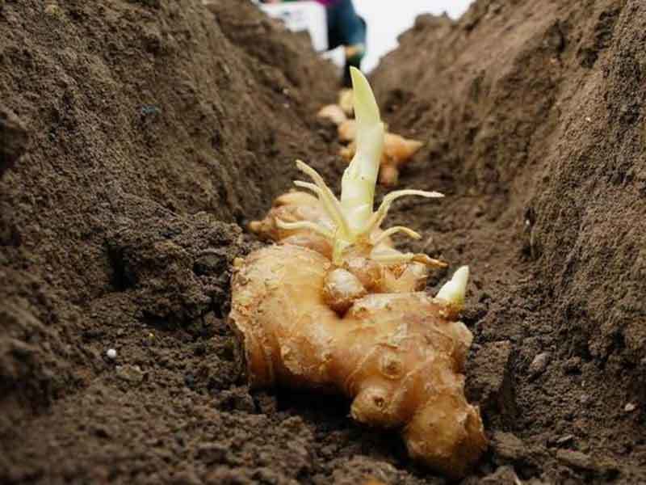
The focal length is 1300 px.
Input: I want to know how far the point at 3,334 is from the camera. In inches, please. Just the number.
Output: 13.3
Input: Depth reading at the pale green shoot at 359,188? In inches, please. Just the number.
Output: 17.1
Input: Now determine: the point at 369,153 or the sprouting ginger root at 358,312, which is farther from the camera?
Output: point at 369,153
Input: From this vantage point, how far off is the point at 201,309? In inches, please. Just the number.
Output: 15.9
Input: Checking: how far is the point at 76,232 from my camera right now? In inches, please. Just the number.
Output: 15.7
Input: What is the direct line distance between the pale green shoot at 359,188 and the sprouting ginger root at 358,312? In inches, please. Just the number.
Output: 2.5
